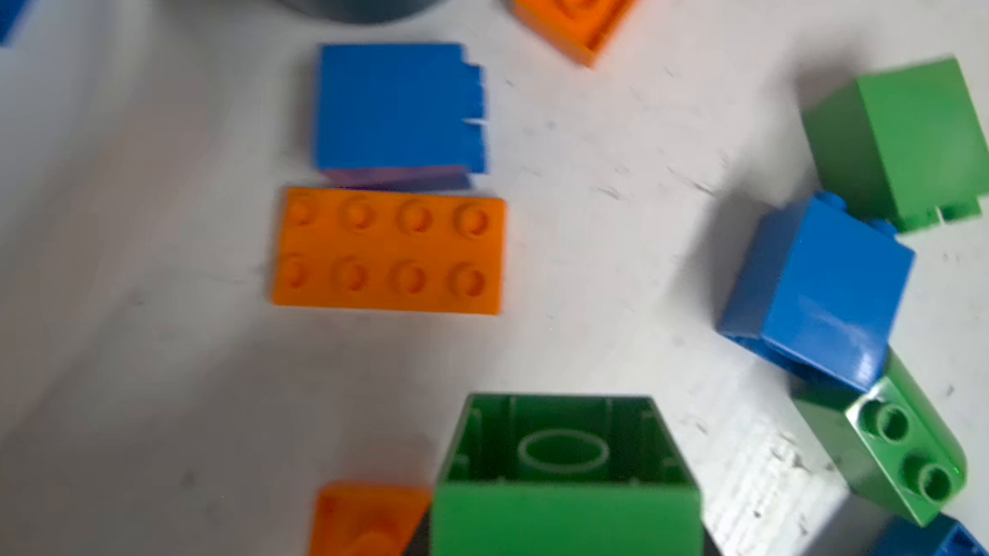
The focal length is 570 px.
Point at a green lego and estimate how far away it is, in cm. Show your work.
Location: (897, 140)
Edges: (879, 73), (923, 227)
Size in the image = √((923 - 879)² + (227 - 73)²) = 160 px
Physical size ≈ 4.2 cm
Distance from the camera = focal length × physical size / size in the image = 570 × 4.2 / 160 = 15.0 cm
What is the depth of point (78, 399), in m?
0.159
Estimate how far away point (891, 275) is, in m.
0.152
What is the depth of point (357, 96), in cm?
14.9
